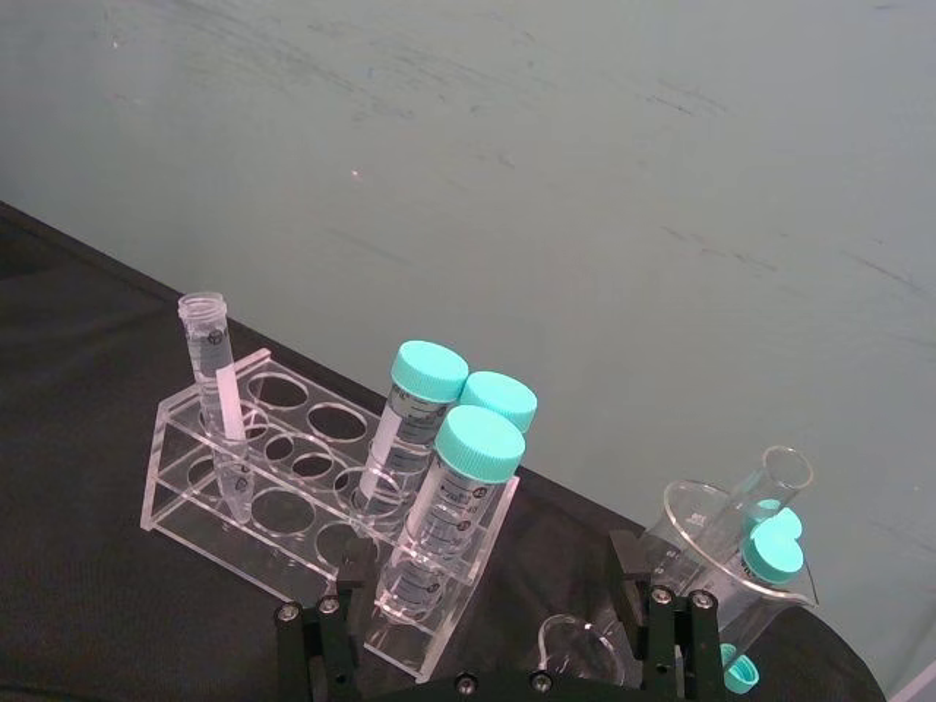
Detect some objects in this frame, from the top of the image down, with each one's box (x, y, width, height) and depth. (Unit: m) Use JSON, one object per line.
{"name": "teal cap", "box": [390, 341, 79, 61], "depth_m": 0.245}
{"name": "centrifuge tube with teal cap", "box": [354, 341, 115, 188], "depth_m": 0.244}
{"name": "teal cap", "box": [459, 371, 79, 62], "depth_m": 0.252}
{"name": "teal cap", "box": [434, 405, 91, 79], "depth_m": 0.215}
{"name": "centrifuge tube with teal cap", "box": [377, 405, 148, 215], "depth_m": 0.212}
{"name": "clear glass beaker", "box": [537, 614, 87, 70], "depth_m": 0.312}

